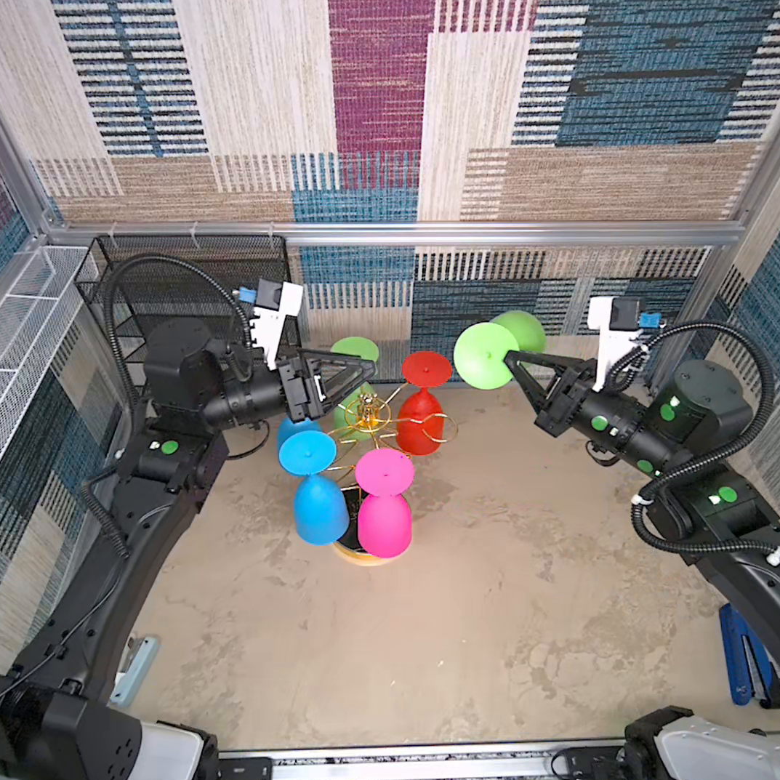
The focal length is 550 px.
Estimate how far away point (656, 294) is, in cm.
109.6
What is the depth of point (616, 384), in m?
0.545
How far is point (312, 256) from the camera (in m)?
1.020
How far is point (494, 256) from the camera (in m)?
1.030
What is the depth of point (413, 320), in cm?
114.5
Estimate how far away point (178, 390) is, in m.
0.495
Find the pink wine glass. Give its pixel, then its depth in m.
(384, 526), 0.773 m
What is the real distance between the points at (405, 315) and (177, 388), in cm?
71.6
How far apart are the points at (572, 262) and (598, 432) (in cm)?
60.9
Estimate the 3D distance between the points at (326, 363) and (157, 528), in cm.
22.3
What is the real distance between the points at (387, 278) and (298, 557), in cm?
55.1
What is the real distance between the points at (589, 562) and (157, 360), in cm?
79.0
